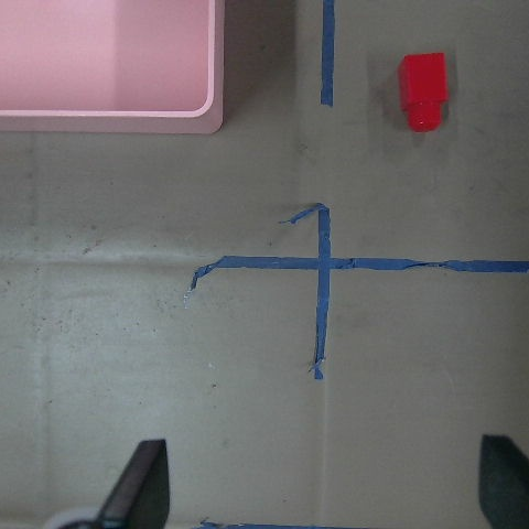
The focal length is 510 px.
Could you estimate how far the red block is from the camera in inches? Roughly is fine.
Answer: 16 inches
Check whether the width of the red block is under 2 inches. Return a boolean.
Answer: true
